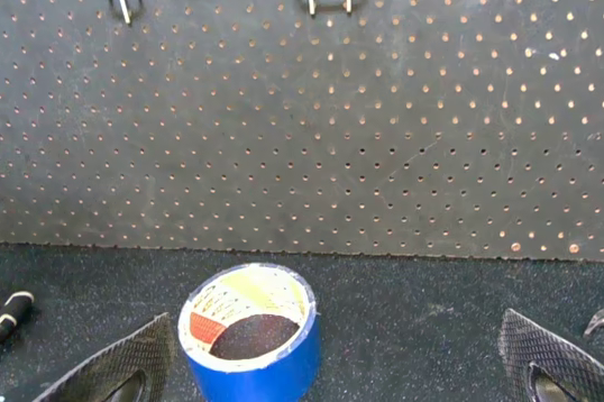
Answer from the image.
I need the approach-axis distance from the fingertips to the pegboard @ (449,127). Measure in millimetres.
Around 225 millimetres forward.
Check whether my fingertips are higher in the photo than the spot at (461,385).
Yes.
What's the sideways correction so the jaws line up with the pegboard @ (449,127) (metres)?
Just about 0.088 metres to the right.
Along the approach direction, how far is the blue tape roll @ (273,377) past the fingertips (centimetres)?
6.7 centimetres forward.
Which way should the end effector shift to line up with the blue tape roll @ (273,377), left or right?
I'm going with left.
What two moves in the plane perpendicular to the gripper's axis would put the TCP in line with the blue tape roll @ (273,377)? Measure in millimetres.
You'd move 39 millimetres to the left and 118 millimetres down.
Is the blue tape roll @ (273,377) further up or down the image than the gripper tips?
In the image, the blue tape roll @ (273,377) appears further down.
